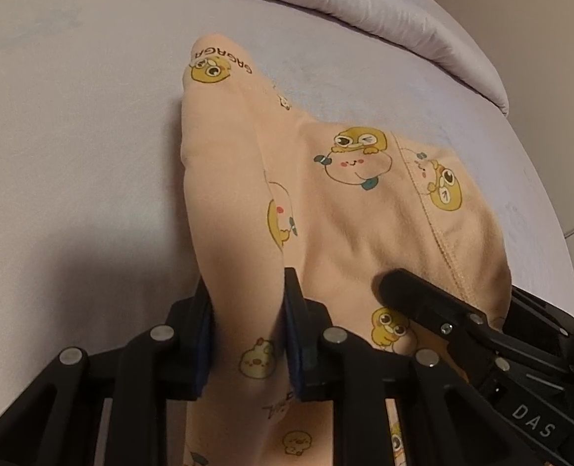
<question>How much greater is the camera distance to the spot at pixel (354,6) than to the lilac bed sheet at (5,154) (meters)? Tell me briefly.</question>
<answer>Approximately 0.224 metres.</answer>
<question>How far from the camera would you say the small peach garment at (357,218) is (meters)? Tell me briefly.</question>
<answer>0.148 metres, roughly.</answer>
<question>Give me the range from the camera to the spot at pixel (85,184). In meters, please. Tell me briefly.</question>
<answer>Estimated at 0.140 metres.</answer>
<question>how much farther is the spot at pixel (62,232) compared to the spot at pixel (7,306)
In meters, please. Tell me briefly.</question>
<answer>The spot at pixel (62,232) is farther by 0.028 metres.</answer>
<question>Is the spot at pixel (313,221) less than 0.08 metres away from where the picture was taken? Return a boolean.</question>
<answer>false</answer>
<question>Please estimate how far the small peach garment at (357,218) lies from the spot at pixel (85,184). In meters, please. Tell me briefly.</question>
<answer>About 0.147 metres apart.</answer>
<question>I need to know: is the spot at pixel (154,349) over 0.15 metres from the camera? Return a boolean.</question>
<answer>false</answer>
